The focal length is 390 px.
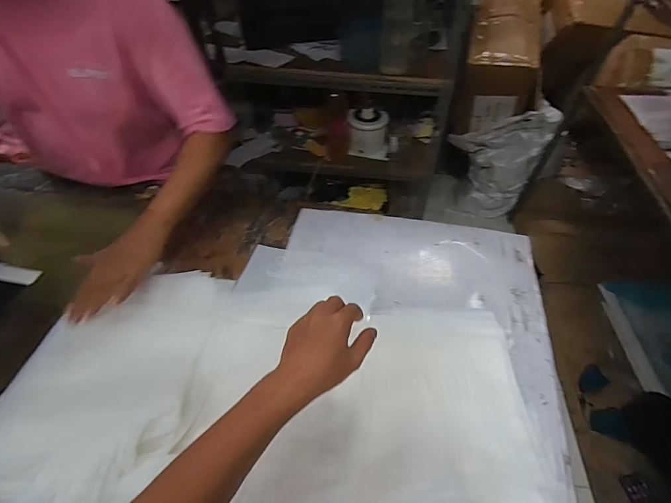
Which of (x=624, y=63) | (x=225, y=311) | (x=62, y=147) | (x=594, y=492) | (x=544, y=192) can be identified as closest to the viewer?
(x=225, y=311)

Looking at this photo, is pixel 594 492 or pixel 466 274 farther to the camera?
pixel 594 492

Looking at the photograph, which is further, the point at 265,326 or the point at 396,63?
the point at 396,63

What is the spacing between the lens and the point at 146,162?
0.895 m

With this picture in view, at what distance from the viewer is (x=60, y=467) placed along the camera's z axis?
46.6cm

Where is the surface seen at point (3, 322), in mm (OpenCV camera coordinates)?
(-557, 120, 683)

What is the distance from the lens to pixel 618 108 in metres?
1.270

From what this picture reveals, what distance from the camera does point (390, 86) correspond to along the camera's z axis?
1384 millimetres

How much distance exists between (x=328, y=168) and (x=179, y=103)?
0.880 m

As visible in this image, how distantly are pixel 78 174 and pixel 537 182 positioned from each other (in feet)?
5.899

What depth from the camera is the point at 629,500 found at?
112.7 cm

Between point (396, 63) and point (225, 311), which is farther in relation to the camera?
point (396, 63)

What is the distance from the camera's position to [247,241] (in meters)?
0.784

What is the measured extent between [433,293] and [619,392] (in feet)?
3.680

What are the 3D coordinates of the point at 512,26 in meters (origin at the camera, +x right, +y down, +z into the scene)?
(0.655, -0.831, 1.401)

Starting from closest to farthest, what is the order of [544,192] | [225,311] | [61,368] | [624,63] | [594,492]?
[61,368]
[225,311]
[594,492]
[624,63]
[544,192]

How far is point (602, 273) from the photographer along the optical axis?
1.582 m

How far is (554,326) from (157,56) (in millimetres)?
1564

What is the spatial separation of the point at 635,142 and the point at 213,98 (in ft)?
3.878

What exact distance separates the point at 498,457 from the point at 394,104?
149.6 cm

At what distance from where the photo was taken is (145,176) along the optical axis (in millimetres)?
911

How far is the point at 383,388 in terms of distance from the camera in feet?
1.736

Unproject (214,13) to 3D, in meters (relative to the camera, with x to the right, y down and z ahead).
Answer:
(-0.500, -0.995, 1.651)
